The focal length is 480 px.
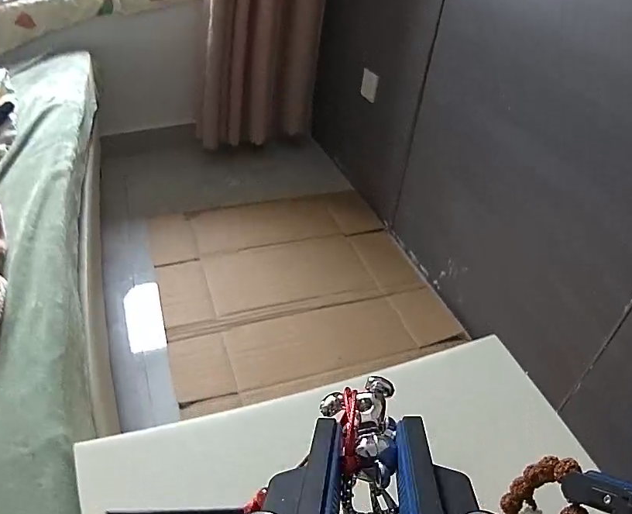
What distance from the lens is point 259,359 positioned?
1.00m

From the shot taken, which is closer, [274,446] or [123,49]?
[274,446]

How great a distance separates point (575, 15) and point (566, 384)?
693mm

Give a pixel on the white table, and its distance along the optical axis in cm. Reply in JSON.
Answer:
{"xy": [207, 467], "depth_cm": 35.2}

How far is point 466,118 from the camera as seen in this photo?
997mm

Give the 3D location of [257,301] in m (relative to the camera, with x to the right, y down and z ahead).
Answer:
(-0.141, 0.105, 1.143)

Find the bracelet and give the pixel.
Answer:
(533, 487)

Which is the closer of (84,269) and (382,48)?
(84,269)

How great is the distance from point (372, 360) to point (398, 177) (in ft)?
1.80

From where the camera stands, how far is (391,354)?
1.04m

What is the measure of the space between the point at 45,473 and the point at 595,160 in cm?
85.8

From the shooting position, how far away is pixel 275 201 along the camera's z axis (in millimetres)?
1499

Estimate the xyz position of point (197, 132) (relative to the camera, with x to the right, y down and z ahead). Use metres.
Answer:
(-0.431, -0.455, 1.657)

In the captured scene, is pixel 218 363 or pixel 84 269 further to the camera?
pixel 218 363

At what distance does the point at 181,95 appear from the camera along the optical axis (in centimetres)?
162.6

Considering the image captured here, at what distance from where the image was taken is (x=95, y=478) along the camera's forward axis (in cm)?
32.8

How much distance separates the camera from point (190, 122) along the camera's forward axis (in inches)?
66.89

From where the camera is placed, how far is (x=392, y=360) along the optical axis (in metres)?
1.03

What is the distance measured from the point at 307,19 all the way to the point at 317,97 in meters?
0.35

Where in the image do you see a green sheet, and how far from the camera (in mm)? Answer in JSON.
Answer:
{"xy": [45, 266], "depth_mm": 535}
